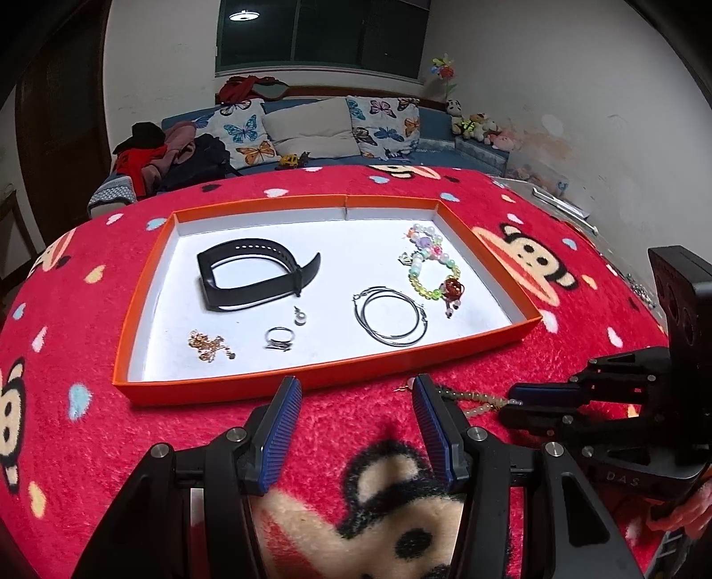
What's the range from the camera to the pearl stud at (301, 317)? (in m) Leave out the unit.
0.186

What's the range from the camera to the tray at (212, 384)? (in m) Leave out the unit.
0.121

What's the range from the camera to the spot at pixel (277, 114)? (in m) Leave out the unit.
1.288

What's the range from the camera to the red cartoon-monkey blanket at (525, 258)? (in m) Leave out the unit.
0.304

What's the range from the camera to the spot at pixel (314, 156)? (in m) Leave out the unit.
1.419

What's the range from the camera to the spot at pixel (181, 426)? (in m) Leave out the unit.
0.125

